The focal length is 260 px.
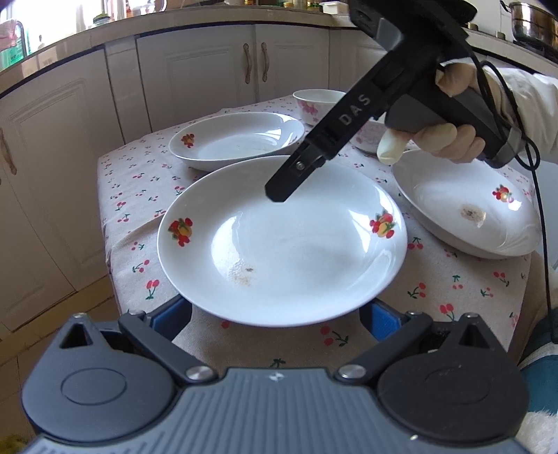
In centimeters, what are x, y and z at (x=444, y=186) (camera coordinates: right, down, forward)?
(19.7, -5.6, 25.4)

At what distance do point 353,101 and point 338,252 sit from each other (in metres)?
0.102

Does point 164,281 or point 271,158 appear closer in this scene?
point 164,281

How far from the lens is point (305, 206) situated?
0.213 metres

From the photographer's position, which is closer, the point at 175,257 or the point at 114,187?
the point at 175,257

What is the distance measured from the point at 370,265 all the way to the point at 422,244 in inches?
2.88

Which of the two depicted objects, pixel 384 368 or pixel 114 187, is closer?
pixel 384 368

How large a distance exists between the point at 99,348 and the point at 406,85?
0.188 meters

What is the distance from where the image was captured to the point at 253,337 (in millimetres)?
147

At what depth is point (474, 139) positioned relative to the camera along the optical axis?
14.3 centimetres

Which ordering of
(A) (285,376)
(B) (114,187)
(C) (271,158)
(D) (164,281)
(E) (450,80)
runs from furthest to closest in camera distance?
(B) (114,187), (C) (271,158), (D) (164,281), (E) (450,80), (A) (285,376)

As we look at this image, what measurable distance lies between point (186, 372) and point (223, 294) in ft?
0.304

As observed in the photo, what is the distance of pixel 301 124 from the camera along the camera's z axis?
0.329m

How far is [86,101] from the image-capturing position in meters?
0.469

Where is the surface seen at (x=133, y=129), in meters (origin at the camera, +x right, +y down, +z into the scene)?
(-0.400, -0.293, 0.607)

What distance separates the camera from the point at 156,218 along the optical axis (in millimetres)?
231

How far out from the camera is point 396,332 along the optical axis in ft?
0.251

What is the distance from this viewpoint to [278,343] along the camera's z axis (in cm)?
14.4

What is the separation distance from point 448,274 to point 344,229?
0.094 m

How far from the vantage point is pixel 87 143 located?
20.94 inches

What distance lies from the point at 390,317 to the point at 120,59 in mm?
759

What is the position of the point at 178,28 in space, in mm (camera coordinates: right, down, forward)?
(-269, -566, 508)

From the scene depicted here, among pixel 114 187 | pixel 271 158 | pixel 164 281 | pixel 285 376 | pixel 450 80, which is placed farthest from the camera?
pixel 114 187
